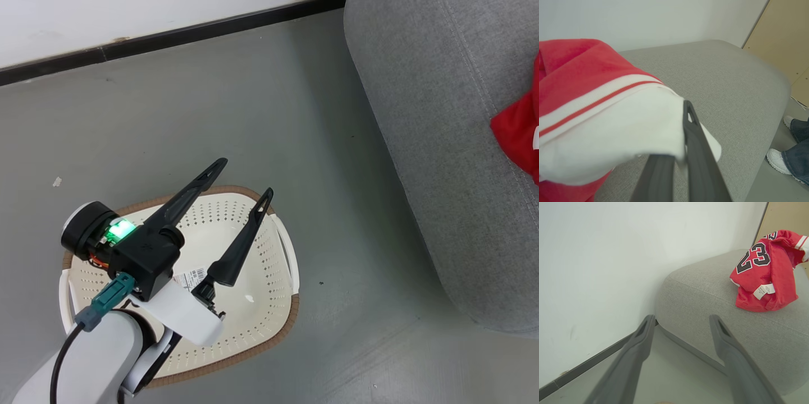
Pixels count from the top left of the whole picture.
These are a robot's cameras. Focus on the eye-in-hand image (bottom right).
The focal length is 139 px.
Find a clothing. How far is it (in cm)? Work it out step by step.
Location: (766, 272)
Endpoints: (746, 310), (801, 235)
Apparent span = √((801 - 746)² + (310 - 235)²) = 93 px
Actual span ≈ 22.9 cm
Depth = focal length × actual span / apparent span = 139 × 22.9 / 93 = 34.2 cm
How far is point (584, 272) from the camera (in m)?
0.357
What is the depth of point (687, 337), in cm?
49.6
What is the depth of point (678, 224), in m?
0.543
